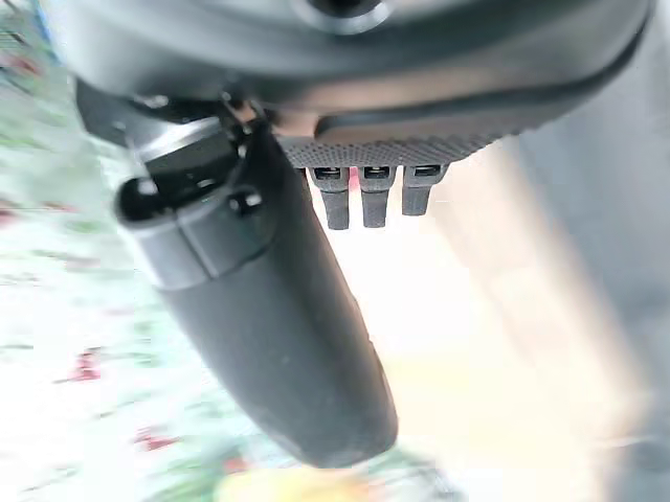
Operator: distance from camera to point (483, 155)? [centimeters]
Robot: 26 cm
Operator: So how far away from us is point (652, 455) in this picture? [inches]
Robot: 11 in
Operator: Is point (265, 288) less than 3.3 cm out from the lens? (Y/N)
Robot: N
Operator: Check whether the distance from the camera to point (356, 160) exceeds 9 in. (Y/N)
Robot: N
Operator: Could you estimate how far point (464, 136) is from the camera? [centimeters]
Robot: 7 cm
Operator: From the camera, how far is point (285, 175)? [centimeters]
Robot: 7 cm
